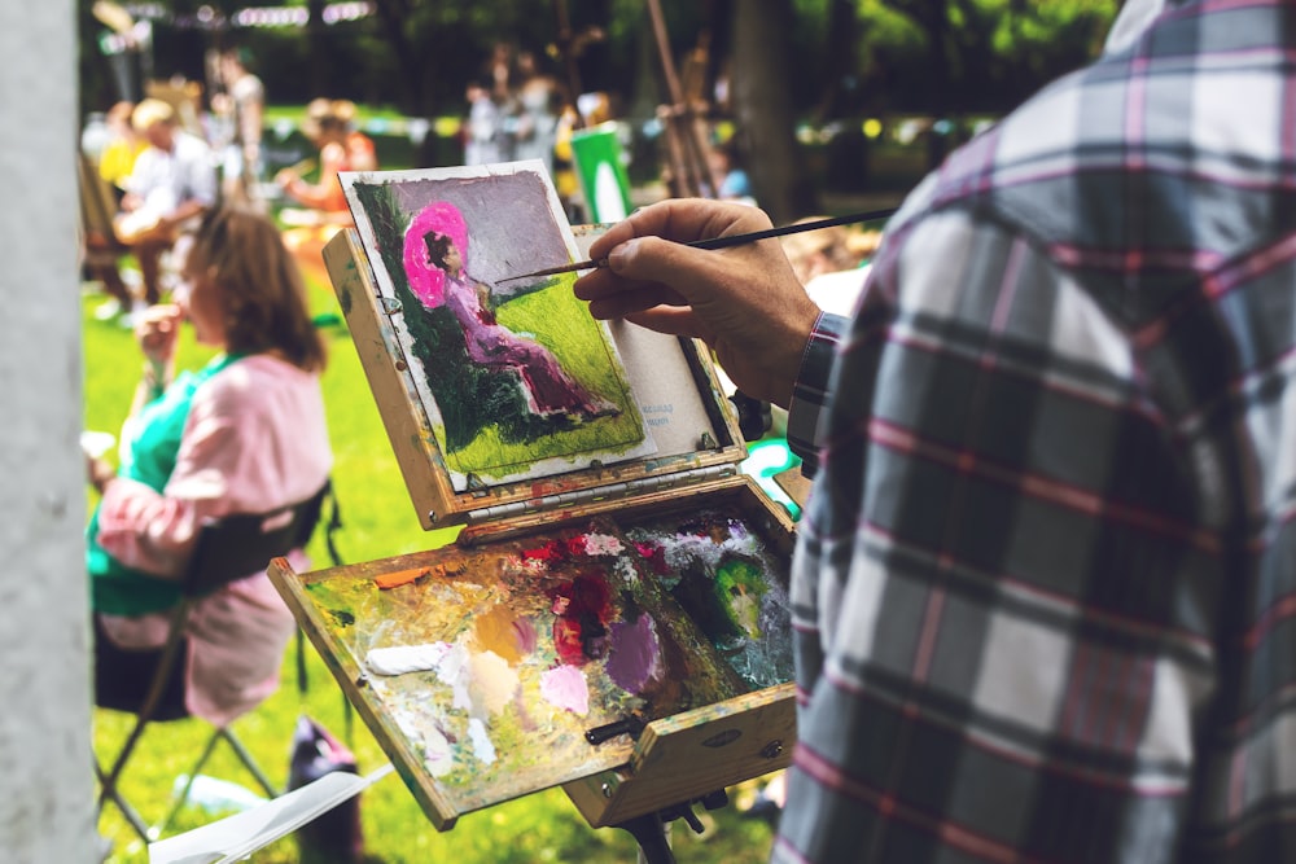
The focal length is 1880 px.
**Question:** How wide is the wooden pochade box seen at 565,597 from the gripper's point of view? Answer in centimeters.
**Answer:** The wooden pochade box seen at 565,597: about 30.3 centimeters.

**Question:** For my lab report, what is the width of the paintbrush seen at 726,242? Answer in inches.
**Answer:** I'd say 0.3 inches.

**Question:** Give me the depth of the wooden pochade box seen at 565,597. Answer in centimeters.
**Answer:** Depth: 117.1 centimeters.

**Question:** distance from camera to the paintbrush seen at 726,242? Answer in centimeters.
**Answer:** Approximately 111.4 centimeters.

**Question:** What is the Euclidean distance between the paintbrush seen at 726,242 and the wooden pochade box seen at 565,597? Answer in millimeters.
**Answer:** Best guess: 243 millimeters.

